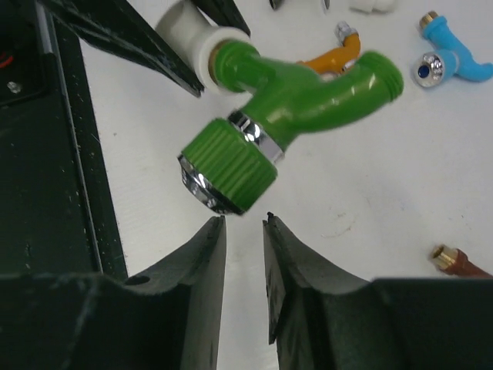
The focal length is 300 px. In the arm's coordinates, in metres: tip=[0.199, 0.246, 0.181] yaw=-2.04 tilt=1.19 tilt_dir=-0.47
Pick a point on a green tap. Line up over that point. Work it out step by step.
Green tap: pixel (228, 169)
Spot straight below the gripper: (244, 224)
Gap right in the image ~ -0.005 m
Gap up in the image ~ 0.012 m
Image right, in the arm's axes = (cos(yaw), sin(yaw)) = (cos(-2.04), sin(-2.04)) = (-0.452, -0.892)
Image up, in the arm's axes = (-sin(yaw), cos(yaw)) = (0.892, -0.452)
Move = gap right * image right + gap up * image up = -0.005 * (-0.452, -0.892) + 0.012 * (0.892, -0.452) = (0.013, -0.001) m
Goal = tip + move = (0.199, 0.246) + (0.013, -0.001) = (0.212, 0.245) m
Length of the move = sqrt(0.013**2 + (-0.001)**2) = 0.013 m
Lined up before moving (within 0.02 m)? 0.013 < 0.02, so yes
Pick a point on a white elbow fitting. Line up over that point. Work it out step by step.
White elbow fitting: pixel (186, 30)
Spot straight below the gripper: (244, 224)
Gap right in the image ~ -0.033 m
Gap up in the image ~ 0.110 m
Image right, in the arm's axes = (cos(yaw), sin(yaw)) = (cos(-2.04), sin(-2.04)) = (-0.452, -0.892)
Image up, in the arm's axes = (-sin(yaw), cos(yaw)) = (0.892, -0.452)
Move = gap right * image right + gap up * image up = -0.033 * (-0.452, -0.892) + 0.110 * (0.892, -0.452) = (0.113, -0.020) m
Goal = tip + move = (0.199, 0.246) + (0.113, -0.020) = (0.312, 0.226) m
Length of the move = sqrt(0.113**2 + (-0.020)**2) = 0.115 m
Lined up before moving (within 0.02 m)? 0.115 >= 0.02, so no
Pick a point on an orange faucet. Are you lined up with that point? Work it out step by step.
Orange faucet: pixel (340, 59)
Spot straight below the gripper: (244, 224)
Gap right in the image ~ 0.109 m
Gap up in the image ~ 0.222 m
Image right, in the arm's axes = (cos(yaw), sin(yaw)) = (cos(-2.04), sin(-2.04)) = (-0.452, -0.892)
Image up, in the arm's axes = (-sin(yaw), cos(yaw)) = (0.892, -0.452)
Move = gap right * image right + gap up * image up = 0.109 * (-0.452, -0.892) + 0.222 * (0.892, -0.452) = (0.149, -0.198) m
Goal = tip + move = (0.199, 0.246) + (0.149, -0.198) = (0.348, 0.048) m
Length of the move = sqrt(0.149**2 + (-0.198)**2) = 0.248 m
Lined up (within 0.02 m)? 0.248 >= 0.02, so no
